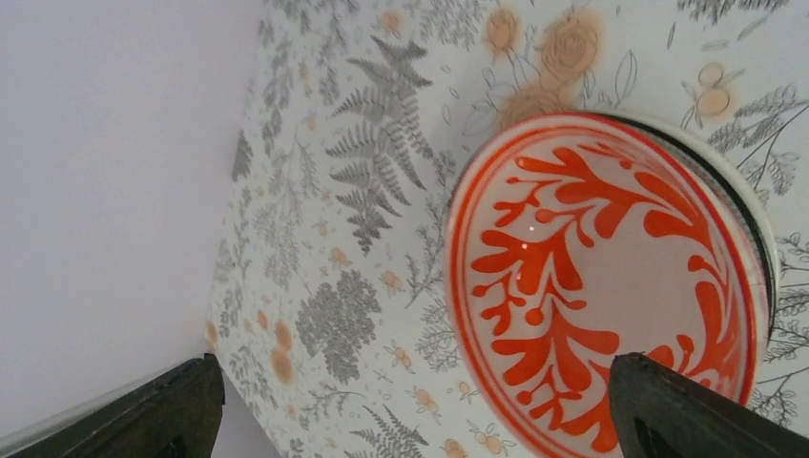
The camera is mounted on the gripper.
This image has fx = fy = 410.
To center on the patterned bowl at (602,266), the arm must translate right.
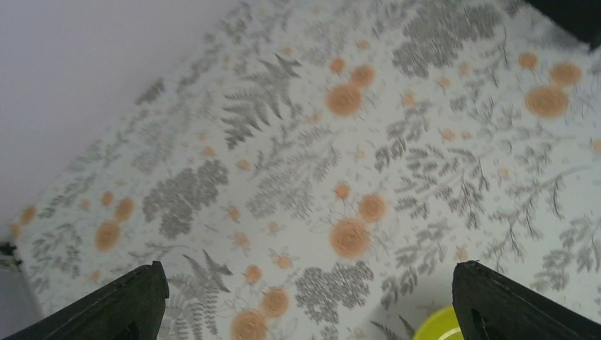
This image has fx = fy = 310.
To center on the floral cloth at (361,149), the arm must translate right.
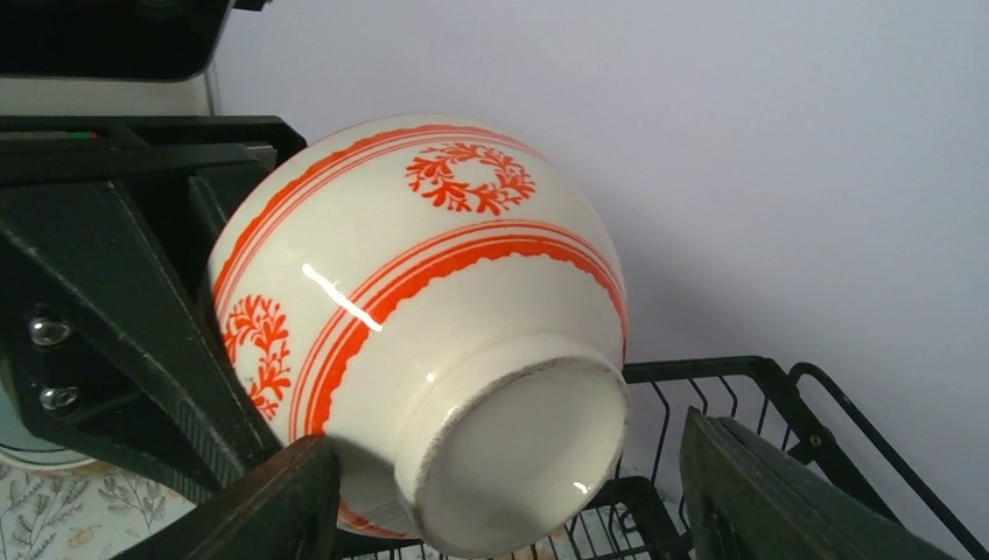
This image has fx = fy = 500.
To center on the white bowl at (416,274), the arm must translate left.
